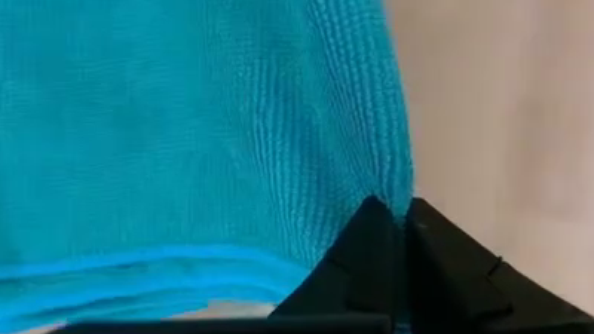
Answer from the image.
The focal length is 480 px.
Can you tell how much farther the camera is from the teal towel at x=158, y=74 than from the point at x=412, y=221?
Answer:
The teal towel at x=158, y=74 sits 0.067 meters further back.
What depth does the camera see the point at x=54, y=147 at?
Answer:
Maybe 0.156 meters.
How distant is the point at x=33, y=95 from the teal towel at x=158, y=74?
Answer:
Around 0.037 meters.
Compare the depth of the point at x=489, y=52 and the point at x=358, y=287. Which is farther?
Answer:
Looks like the point at x=489, y=52.
How far from the camera would you say the point at x=76, y=273 is?
Answer:
Depth: 0.157 meters.
distance from camera to the point at x=33, y=95?
Answer:
Roughly 0.154 meters from the viewpoint.
If I drew a straight line from the point at x=76, y=273 to the point at x=54, y=147, how long would it be?
Answer:
Approximately 0.039 meters.
How far is it from the point at x=585, y=302 over to the point at x=412, y=221?
Answer:
Somewhere around 0.129 meters.
